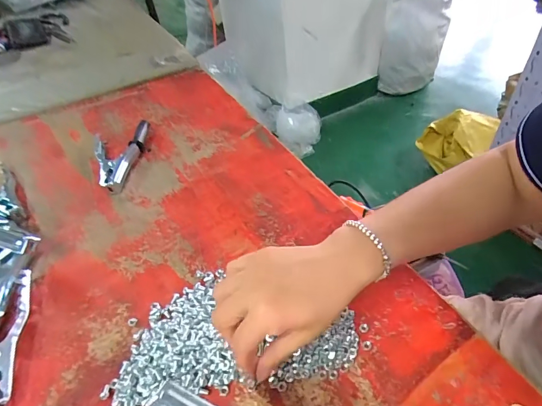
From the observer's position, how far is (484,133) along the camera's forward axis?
1527 mm

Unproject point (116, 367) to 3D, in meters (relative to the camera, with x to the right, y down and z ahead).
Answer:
(-0.141, 0.151, 0.346)

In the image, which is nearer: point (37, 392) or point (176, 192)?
point (37, 392)

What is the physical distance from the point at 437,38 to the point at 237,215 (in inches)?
80.80

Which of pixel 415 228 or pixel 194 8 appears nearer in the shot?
pixel 415 228

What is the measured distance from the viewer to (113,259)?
435mm

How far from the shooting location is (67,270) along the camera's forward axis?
0.430 metres

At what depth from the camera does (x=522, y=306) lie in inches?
16.85

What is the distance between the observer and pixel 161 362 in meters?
0.330

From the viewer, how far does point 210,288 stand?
1.271ft

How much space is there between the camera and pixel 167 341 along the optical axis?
1.121ft

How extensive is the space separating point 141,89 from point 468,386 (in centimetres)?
72.8

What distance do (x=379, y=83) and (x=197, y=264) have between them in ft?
6.871

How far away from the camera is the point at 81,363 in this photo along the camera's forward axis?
0.351m

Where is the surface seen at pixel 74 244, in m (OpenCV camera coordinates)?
(-0.236, 0.050, 0.461)

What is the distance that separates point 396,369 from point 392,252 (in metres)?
0.114

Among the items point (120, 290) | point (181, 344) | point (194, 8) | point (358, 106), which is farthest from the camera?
point (194, 8)

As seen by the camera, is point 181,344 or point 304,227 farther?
point 304,227

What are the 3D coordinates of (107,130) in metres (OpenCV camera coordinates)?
(-0.271, -0.121, 0.632)

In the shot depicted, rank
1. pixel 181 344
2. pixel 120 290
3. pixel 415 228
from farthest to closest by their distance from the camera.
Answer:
pixel 120 290
pixel 181 344
pixel 415 228

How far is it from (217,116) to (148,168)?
0.512 feet

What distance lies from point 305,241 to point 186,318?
0.516ft

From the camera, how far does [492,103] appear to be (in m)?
2.239
